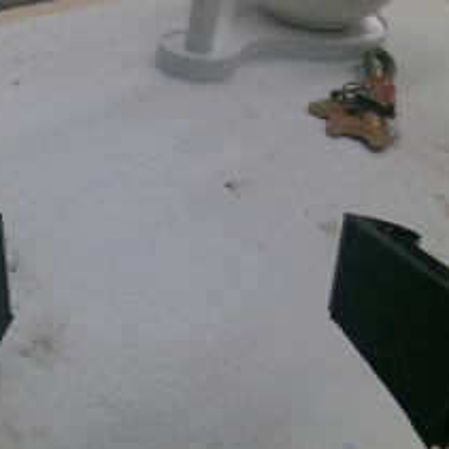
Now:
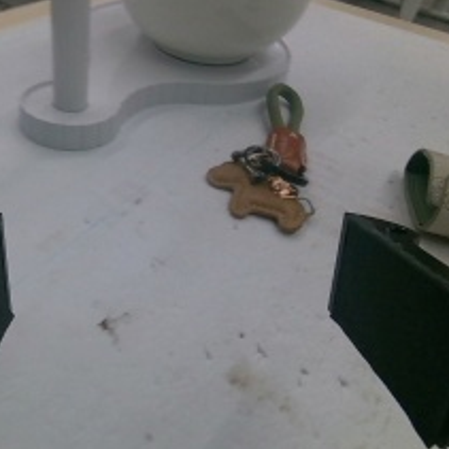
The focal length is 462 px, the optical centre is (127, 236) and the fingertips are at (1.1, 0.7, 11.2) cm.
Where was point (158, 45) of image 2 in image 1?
[270, 13]
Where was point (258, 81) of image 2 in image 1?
[357, 44]
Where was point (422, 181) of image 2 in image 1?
out of view
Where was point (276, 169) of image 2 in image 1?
[369, 102]
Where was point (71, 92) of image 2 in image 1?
[201, 37]
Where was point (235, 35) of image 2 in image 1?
[340, 1]
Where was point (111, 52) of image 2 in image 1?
[234, 13]
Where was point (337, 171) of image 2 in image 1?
[422, 116]
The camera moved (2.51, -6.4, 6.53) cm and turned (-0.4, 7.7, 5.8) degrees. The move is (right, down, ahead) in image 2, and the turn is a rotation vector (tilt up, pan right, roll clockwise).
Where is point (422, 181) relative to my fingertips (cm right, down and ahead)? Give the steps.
Same point in image 1: out of view, so can't triangulate
Depth ≈ 25.5 cm
Right of the camera = (x − centre x) × depth ÷ focal length = (422 − 127) × 25.5 ÷ 462 = 16.3 cm
Down from the camera = (y − centre y) × depth ÷ focal length = (181 − 236) × 25.5 ÷ 462 = -3.0 cm
From the fingertips = (right, down, depth) − fingertips = (16.3, -3.0, 25.5) − (1.1, 0.7, 11.2) = (15.2, -3.7, 14.3) cm
Would the fingertips close on that exact spot? no
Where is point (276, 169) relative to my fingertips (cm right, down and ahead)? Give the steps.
Same point in image 1: (369, 102)
Lens distortion: small
With the camera's turn undone = (369, 102) rotated by (0.4, -7.7, -5.8) degrees = (281, 87)
Parallax in y = 87 − 169 = -82 px
Pixels from centre = 87 − 236 = -149 px
Depth = (focal length × move down − pixels from centre × move ahead) ÷ parallax = (462 × (-6.4) − (-149) × 6.53) ÷ (-82) = (-2956.8 − (-972.97)) ÷ (-82) = -1983.83 ÷ (-82) = 24.2 cm
Right of the camera = (x − centre x) × depth ÷ focal length = (276 − 127) × 24.2 ÷ 462 = 7.8 cm
Down from the camera = (y − centre y) × depth ÷ focal length = (169 − 236) × 24.2 ÷ 462 = -3.5 cm
From the fingertips = (right, down, depth) − fingertips = (7.8, -3.5, 24.2) − (1.1, 0.7, 11.2) = (6.7, -4.2, 13.0) cm
Would the fingertips close on that exact spot? no
